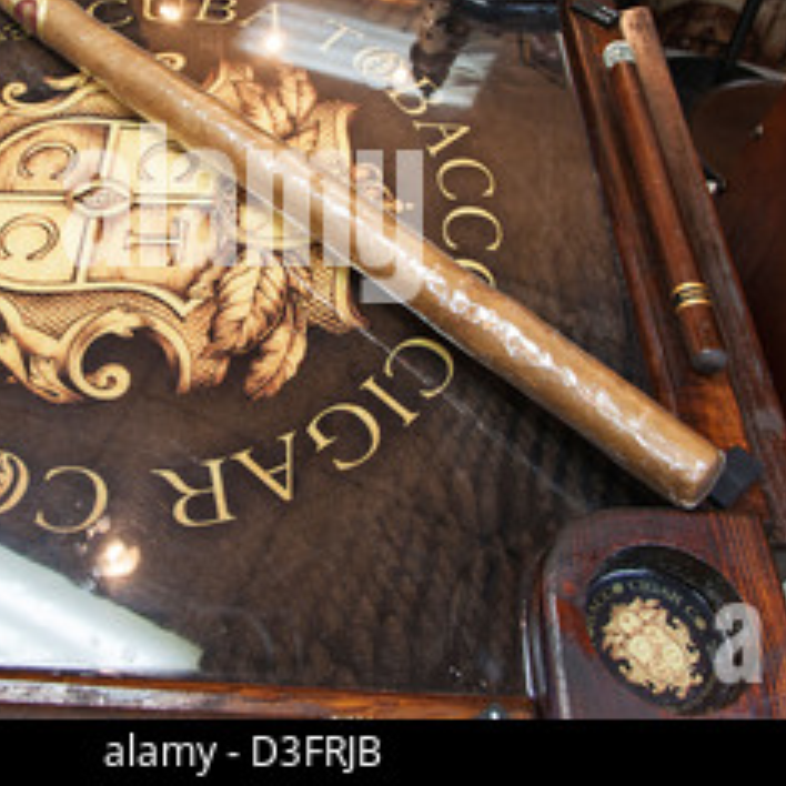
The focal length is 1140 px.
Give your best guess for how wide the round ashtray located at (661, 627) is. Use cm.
11.8
